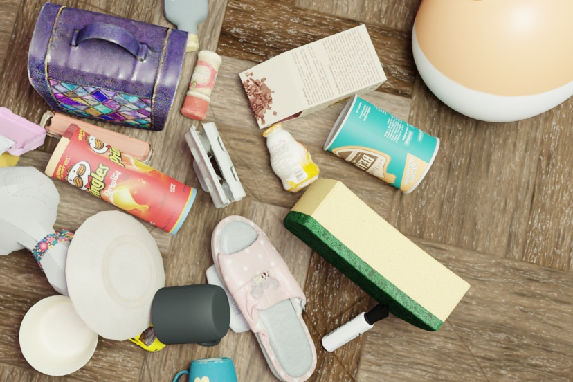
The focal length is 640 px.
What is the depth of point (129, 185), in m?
0.917
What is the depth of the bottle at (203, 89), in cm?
102.1
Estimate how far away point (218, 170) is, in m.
0.916
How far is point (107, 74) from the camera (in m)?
0.862
